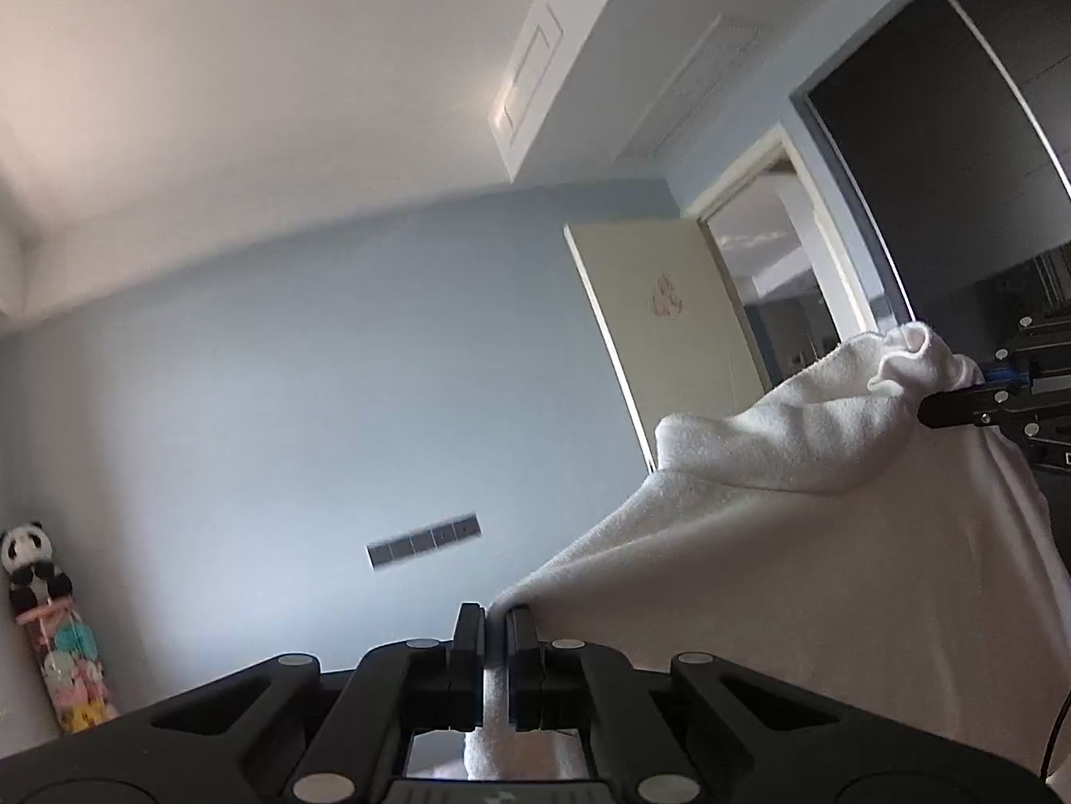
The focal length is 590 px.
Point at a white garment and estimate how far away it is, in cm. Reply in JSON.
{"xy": [833, 575], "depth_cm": 16.4}
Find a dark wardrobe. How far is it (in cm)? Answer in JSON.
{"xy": [950, 149], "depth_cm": 130.5}
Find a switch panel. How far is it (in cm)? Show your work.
Pixel: (423, 542)
Opposite edges: (369, 558), (479, 522)
Apparent size = √((479 - 369)² + (558 - 522)²) = 116 px
Physical size ≈ 45.3 cm
Distance from the camera = focal length · physical size / apparent size = 590 · 45.3 / 116 = 230.4 cm
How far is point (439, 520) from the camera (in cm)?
228.4
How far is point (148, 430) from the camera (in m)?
2.049
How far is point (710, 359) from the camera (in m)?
2.506
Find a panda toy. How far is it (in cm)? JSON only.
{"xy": [31, 561], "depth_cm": 170.7}
